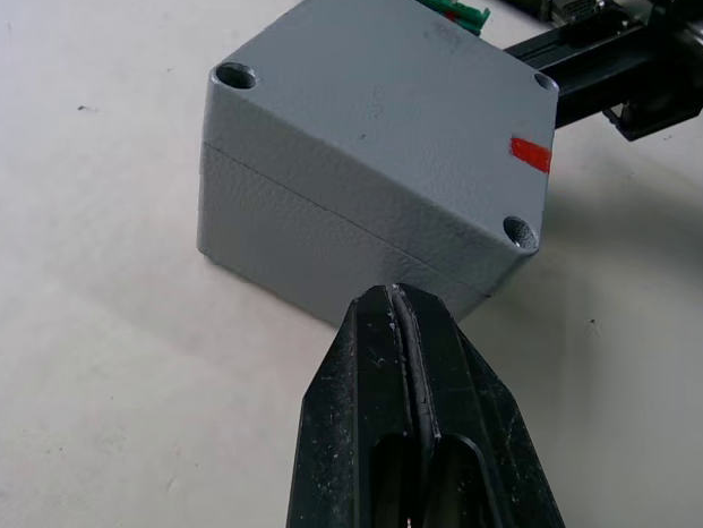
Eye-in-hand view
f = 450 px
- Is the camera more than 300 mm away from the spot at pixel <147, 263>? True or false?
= false
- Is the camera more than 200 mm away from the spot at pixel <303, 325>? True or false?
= false
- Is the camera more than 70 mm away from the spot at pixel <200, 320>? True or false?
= true
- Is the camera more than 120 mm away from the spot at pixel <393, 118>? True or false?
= false
